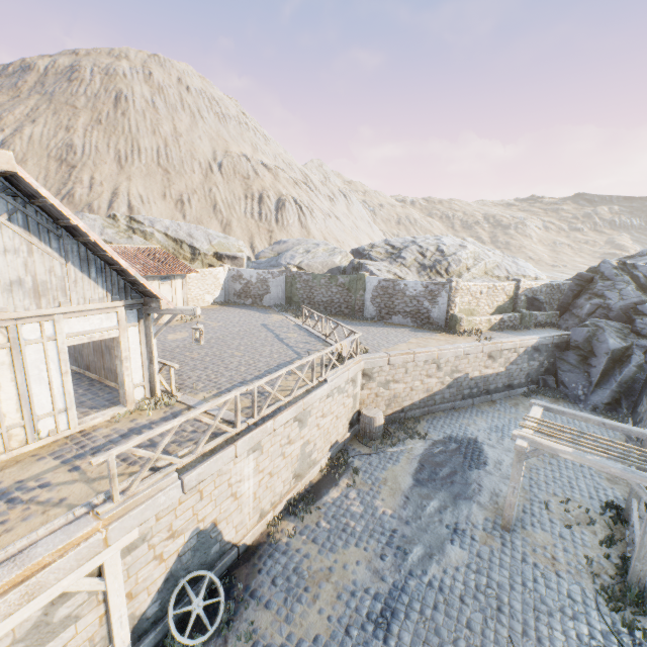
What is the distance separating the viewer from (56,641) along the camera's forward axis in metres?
4.98

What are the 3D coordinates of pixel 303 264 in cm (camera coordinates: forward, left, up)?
(2725, 166, 498)

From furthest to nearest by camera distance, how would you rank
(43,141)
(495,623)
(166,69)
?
(166,69) → (43,141) → (495,623)

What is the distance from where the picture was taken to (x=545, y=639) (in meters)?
6.86

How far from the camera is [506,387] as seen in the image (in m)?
18.8

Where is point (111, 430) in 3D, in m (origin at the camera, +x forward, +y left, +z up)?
(8.14, 5.33, -2.68)

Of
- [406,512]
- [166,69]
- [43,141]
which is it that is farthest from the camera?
[166,69]

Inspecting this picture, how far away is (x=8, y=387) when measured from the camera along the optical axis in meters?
6.82

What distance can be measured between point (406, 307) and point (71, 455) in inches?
729

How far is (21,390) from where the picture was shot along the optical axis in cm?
699

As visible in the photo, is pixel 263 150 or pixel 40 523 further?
pixel 263 150

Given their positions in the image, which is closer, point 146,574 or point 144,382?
point 146,574

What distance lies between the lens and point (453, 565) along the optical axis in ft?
27.6

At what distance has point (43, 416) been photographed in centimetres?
740

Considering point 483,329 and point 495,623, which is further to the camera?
point 483,329

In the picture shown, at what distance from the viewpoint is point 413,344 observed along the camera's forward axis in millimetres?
16953

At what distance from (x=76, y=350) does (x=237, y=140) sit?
74093 millimetres

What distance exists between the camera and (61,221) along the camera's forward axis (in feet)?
22.2

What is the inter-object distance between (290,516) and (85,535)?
236 inches

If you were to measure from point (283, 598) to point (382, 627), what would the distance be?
7.41ft

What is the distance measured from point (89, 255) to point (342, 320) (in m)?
16.1

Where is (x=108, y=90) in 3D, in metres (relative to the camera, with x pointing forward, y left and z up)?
(60.53, 40.20, 43.60)

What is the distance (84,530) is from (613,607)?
1109 cm
